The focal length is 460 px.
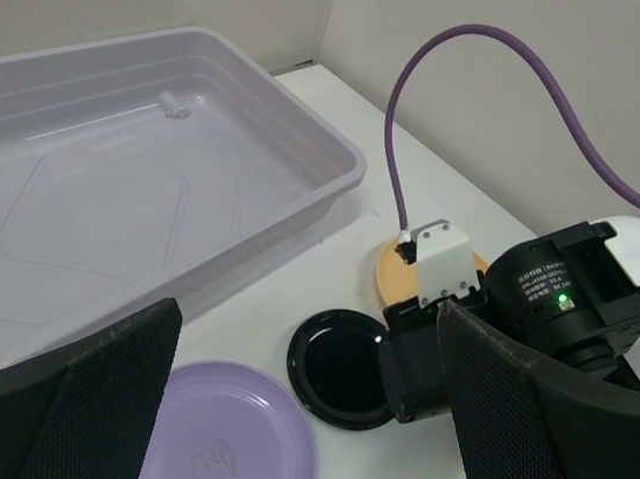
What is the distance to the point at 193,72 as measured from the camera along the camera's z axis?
769mm

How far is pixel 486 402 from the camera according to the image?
101mm

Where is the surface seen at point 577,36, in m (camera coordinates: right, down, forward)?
(0.368, -0.290, 0.661)

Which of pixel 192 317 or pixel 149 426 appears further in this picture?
pixel 192 317

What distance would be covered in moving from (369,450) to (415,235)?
0.793 feet

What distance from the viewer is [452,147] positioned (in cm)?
87.5

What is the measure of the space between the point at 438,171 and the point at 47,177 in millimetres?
624

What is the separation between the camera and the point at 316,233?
2.193ft

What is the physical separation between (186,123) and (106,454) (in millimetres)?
705

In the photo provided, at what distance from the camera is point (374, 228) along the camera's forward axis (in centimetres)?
70.8

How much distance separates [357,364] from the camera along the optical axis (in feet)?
1.773

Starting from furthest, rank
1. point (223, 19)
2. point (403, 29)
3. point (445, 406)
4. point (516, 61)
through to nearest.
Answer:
point (403, 29) → point (223, 19) → point (516, 61) → point (445, 406)

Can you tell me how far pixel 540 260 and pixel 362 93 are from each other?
0.771 meters

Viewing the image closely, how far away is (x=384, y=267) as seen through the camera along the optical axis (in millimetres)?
652

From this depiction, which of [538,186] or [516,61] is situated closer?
[516,61]

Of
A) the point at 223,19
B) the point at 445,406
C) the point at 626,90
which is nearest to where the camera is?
the point at 445,406

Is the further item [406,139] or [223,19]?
[406,139]

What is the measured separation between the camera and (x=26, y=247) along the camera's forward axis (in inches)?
20.99

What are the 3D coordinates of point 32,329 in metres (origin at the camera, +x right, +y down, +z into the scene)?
(-0.299, 0.093, 0.474)

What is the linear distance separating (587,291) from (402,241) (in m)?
0.189

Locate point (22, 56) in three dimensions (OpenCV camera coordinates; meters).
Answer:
(-0.374, -0.229, 0.586)

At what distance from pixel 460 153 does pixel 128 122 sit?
1.903ft

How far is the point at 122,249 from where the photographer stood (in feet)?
1.848
